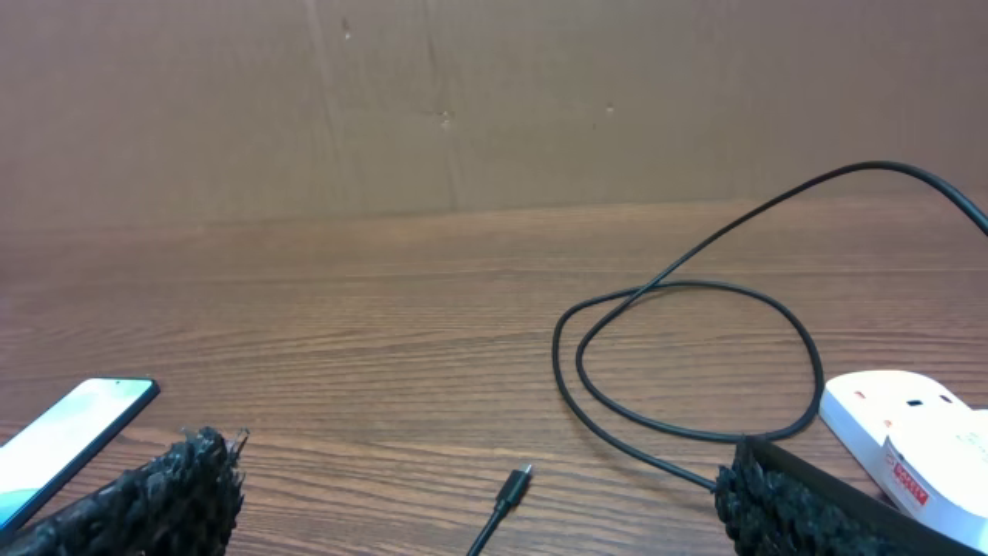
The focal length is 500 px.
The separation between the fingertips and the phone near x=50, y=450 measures 0.413 meters.
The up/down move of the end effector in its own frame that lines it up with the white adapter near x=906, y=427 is 0.103 meters down.
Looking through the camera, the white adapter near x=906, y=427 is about 0.252 meters away.
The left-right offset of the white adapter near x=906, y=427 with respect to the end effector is 0.212 meters to the right.
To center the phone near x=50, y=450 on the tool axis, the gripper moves 0.312 meters to the left and 0.187 meters down.
